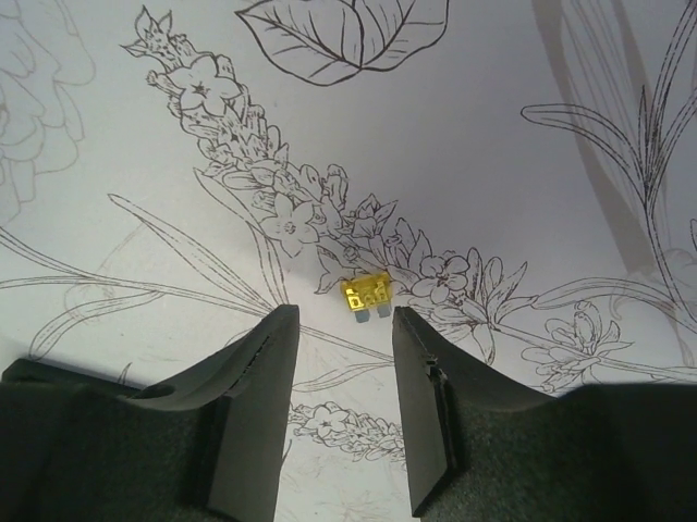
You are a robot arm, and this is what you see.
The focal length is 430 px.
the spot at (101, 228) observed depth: 0.16 meters.
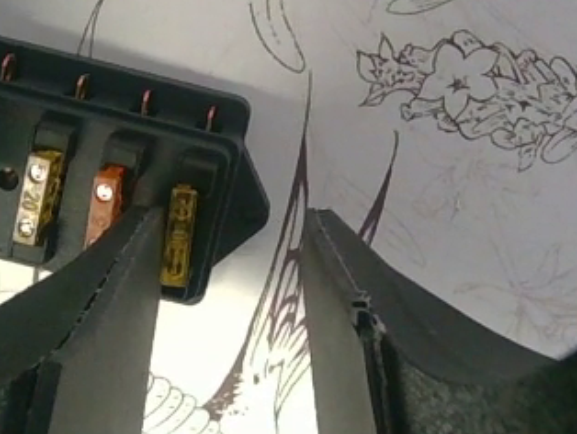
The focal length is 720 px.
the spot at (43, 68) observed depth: 0.16 meters.
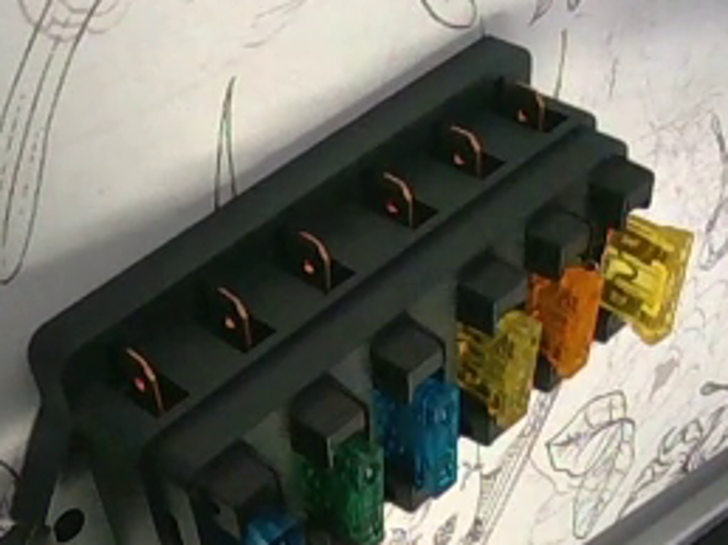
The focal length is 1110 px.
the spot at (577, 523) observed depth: 0.32 meters.
